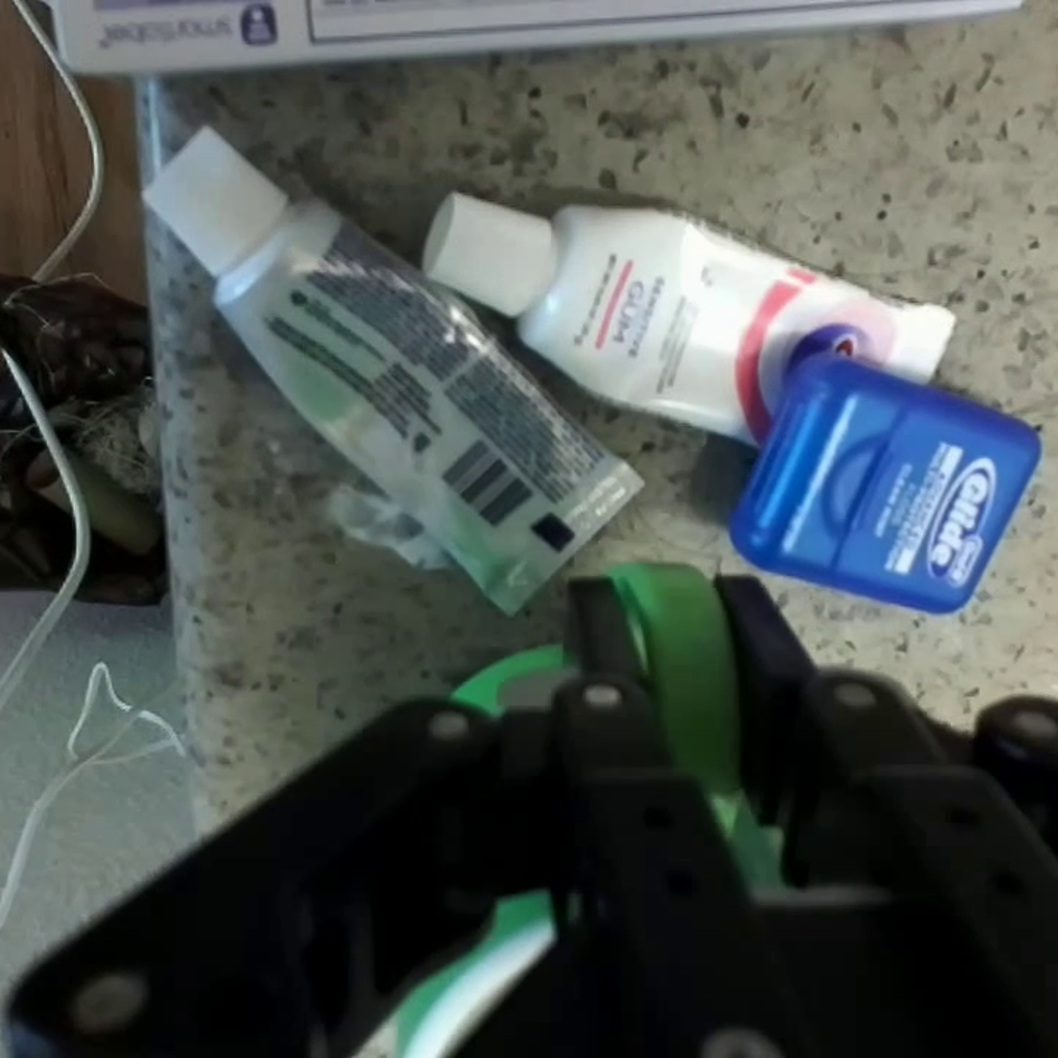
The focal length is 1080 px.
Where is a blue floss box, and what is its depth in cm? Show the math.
Pixel: (891, 487)
Endpoints: (845, 591), (926, 383)
Span in pixels = sqrt((926 - 845)^2 + (591 - 383)^2) = 223 px
Physical span: about 4.0 cm
Distance = focal length * physical span / span in pixels = 1080 * 4.0 / 223 = 19.4 cm
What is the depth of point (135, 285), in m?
1.02
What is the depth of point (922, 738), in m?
0.12
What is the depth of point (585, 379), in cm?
19.1
